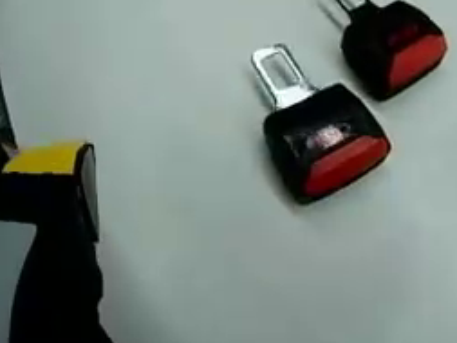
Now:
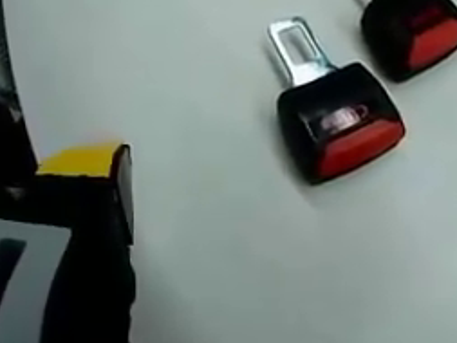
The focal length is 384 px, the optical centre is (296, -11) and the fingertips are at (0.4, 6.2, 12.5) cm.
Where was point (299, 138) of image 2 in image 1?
[286, 159]
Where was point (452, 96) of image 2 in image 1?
[437, 109]
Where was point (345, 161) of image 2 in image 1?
[333, 179]
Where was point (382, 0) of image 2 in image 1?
[360, 22]
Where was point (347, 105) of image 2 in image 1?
[331, 124]
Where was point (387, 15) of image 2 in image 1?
[366, 36]
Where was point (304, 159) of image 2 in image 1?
[292, 179]
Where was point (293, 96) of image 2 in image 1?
[278, 119]
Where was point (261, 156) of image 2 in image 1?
[249, 177]
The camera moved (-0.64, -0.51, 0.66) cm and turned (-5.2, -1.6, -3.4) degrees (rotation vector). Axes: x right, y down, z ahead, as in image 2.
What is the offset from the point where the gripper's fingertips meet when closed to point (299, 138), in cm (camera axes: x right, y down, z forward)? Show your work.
Match in image 1: (286, 159)
Lens distortion: too large to triangulate
Estimated depth ≈ 16.6 cm
Right of the camera ≈ 0.1 cm
Down from the camera ≈ 6.8 cm
From the fingertips = (right, down, depth) - fingertips = (0.1, 6.8, 16.6) - (0.4, 6.2, 12.5) = (-0.3, 0.6, 4.1) cm
Would the fingertips close on that exact spot? no
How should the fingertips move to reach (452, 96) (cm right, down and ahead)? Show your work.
Match in image 1: (437, 109)
Lens distortion: too large to triangulate
Estimated depth ≈ 20.7 cm
Right of the camera ≈ 9.2 cm
Down from the camera ≈ 6.3 cm
From the fingertips = (right, down, depth) - fingertips = (9.2, 6.3, 20.7) - (0.4, 6.2, 12.5) = (8.8, 0.1, 8.2) cm
Would the fingertips close on that exact spot? no
